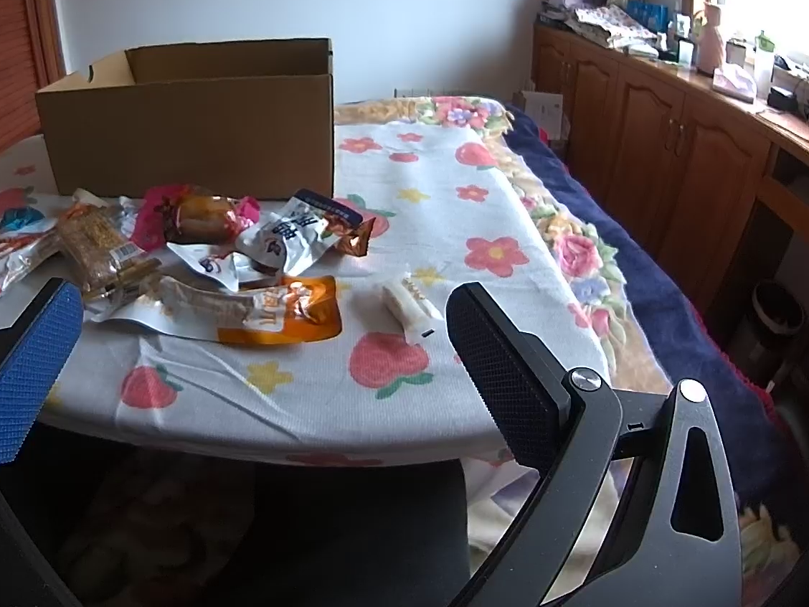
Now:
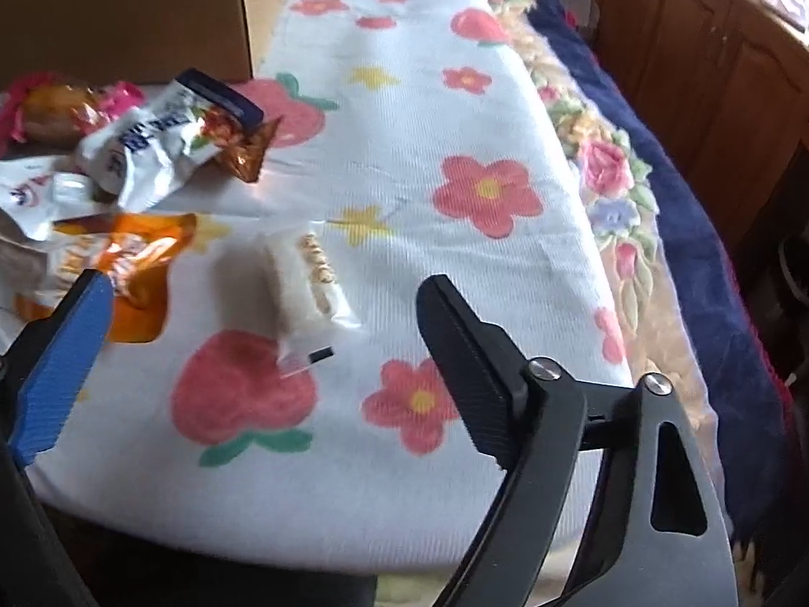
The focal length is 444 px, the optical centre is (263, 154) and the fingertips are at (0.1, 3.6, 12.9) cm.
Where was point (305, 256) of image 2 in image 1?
[407, 288]
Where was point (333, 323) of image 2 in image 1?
[431, 317]
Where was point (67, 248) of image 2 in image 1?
[263, 293]
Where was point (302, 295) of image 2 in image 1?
[412, 306]
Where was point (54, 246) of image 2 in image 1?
[252, 293]
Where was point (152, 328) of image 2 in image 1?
[333, 331]
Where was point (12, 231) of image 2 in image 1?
[212, 287]
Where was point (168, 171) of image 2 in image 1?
[308, 252]
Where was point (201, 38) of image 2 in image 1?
[300, 168]
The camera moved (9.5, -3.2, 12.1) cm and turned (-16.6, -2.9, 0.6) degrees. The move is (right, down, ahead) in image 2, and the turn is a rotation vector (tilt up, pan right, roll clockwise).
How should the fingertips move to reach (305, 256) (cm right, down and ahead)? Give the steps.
Same point in image 1: (407, 288)
Lens distortion: too large to triangulate
Estimated depth: about 16.2 cm
Right of the camera = (x - centre x) * depth / focal length = (305 - 263) * 16.2 / 444 = 1.5 cm
Down from the camera = (y - centre y) * depth / focal length = (256 - 154) * 16.2 / 444 = 3.7 cm
Offset = (right, down, depth) - fingertips = (1.5, 3.7, 16.2) - (0.1, 3.6, 12.9) = (1.4, 0.1, 3.3) cm
Between the fingers? no
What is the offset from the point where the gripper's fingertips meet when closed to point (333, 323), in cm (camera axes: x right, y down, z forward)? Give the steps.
Same point in image 1: (431, 317)
Lens distortion: too large to triangulate
Estimated depth: about 14.2 cm
Right of the camera: about 2.4 cm
Down from the camera: about 5.7 cm
Offset = (right, down, depth) - fingertips = (2.4, 5.7, 14.2) - (0.1, 3.6, 12.9) = (2.3, 2.1, 1.3) cm
Between the fingers? no
